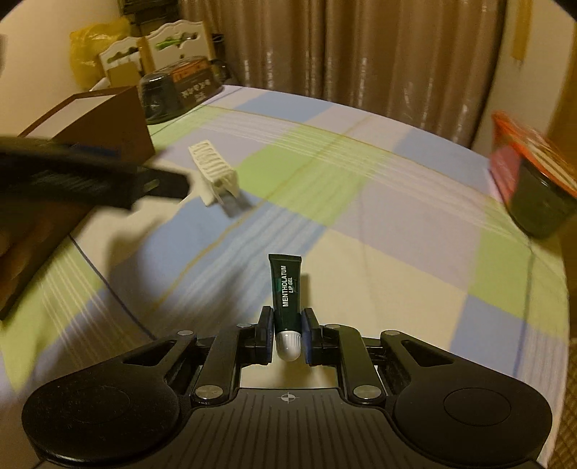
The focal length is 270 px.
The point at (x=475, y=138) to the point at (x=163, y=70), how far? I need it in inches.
49.5 inches.

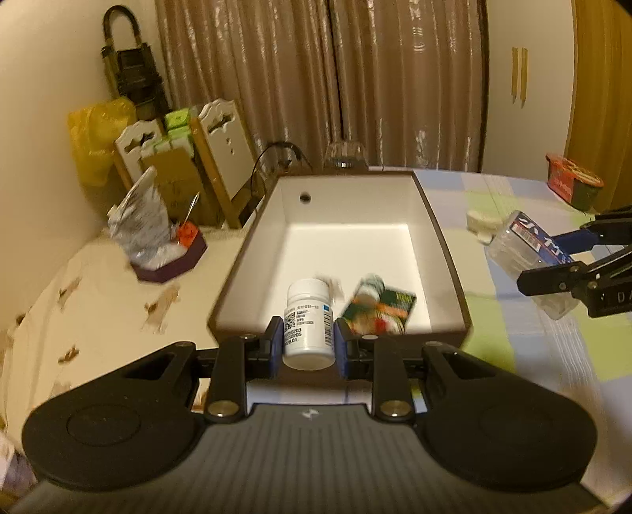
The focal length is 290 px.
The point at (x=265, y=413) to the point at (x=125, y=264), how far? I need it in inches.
48.9 inches.

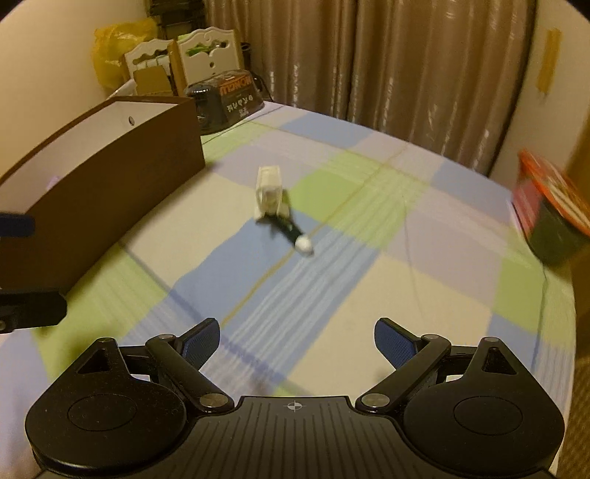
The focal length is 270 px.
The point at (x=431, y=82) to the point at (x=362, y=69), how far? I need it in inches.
14.0 inches.

